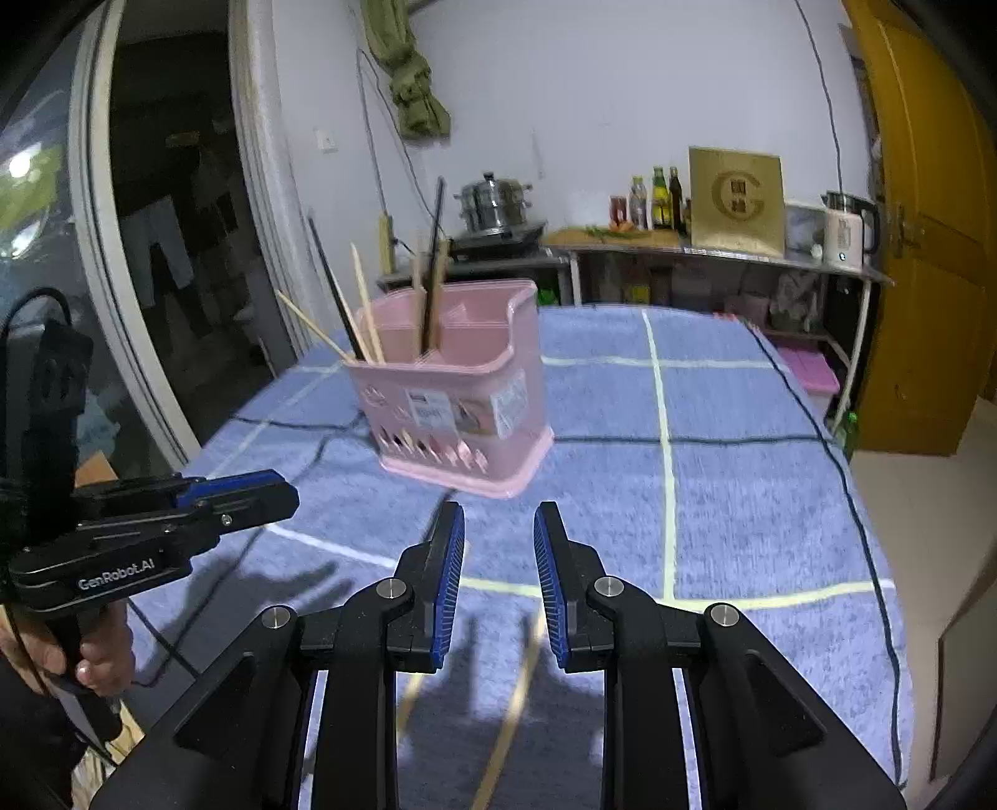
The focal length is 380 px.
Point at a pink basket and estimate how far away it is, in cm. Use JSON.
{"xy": [458, 417], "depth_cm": 26.8}
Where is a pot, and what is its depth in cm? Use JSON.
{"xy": [493, 204], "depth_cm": 121.8}
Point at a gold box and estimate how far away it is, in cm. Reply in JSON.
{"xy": [739, 209], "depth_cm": 80.3}
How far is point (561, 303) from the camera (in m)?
1.205
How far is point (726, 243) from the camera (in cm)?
89.2
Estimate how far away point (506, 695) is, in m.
0.163
